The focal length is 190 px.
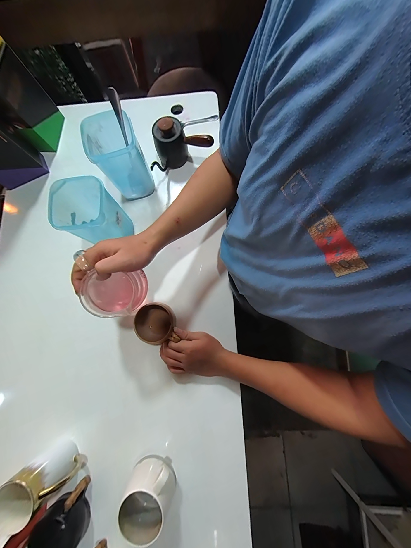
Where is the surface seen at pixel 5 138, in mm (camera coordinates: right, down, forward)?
(-434, -295, 413)

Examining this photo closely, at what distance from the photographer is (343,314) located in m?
0.176

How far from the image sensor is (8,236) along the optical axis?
476 millimetres

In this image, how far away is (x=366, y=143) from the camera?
0.428ft

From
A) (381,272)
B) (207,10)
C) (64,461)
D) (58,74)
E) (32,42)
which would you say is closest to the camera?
(381,272)

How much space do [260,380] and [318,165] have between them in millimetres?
324

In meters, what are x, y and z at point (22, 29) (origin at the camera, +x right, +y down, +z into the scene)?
(-0.462, -0.618, 0.480)

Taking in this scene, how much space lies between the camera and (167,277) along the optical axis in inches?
17.94

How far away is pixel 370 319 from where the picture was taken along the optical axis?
0.523ft

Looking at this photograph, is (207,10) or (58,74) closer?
(207,10)

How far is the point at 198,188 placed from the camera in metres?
0.340

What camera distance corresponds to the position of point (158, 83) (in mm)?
776

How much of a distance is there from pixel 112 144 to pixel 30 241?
0.330 meters

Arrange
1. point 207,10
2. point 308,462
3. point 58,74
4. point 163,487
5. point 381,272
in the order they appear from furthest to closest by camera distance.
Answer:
point 308,462
point 58,74
point 207,10
point 163,487
point 381,272

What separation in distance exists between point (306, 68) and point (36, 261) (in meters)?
0.658

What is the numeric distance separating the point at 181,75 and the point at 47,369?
3.858ft

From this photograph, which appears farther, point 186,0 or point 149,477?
point 186,0

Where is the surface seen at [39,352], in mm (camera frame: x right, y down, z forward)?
(-449, 213, 516)

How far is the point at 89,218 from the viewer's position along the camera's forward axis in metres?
0.437

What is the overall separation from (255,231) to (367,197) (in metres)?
0.124

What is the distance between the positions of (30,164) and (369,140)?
67.5cm

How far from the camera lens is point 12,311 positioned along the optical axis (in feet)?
1.612

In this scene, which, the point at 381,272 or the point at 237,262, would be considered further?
the point at 237,262
